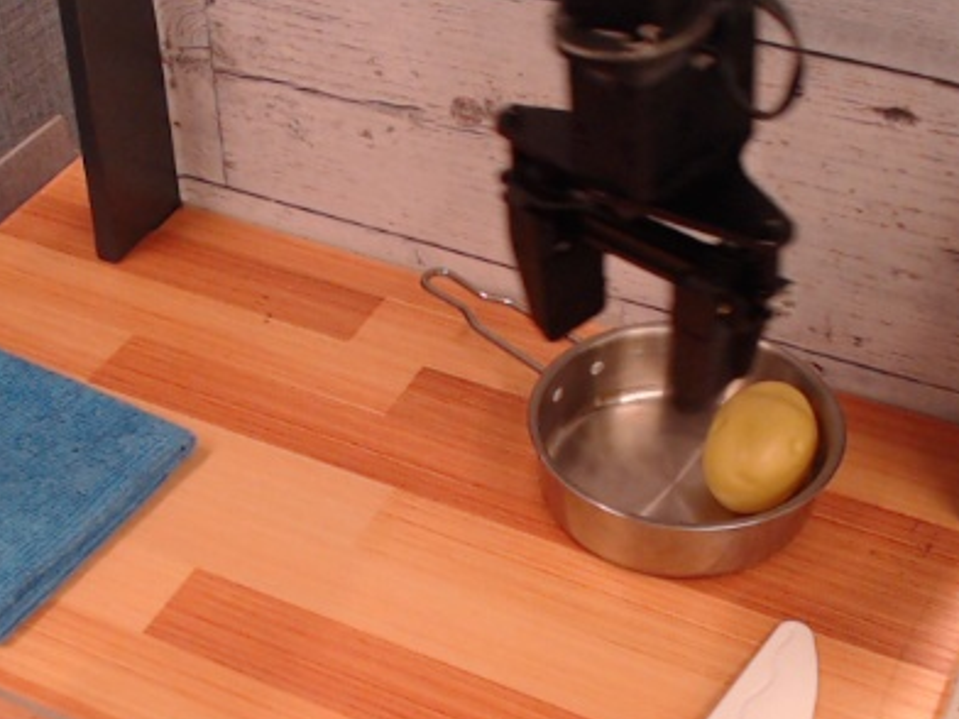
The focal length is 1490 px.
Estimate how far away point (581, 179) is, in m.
0.409
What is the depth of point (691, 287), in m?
0.394
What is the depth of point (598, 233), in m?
0.428
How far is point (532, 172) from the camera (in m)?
0.435
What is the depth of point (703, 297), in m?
0.392
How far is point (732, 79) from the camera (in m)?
0.395
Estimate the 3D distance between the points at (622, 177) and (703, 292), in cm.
3.8
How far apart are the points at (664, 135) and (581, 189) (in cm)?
5.1
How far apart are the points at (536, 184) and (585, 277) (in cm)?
4.0
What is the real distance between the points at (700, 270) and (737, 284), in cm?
1.0
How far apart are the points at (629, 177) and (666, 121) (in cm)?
1.7
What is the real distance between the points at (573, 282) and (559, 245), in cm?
1.7
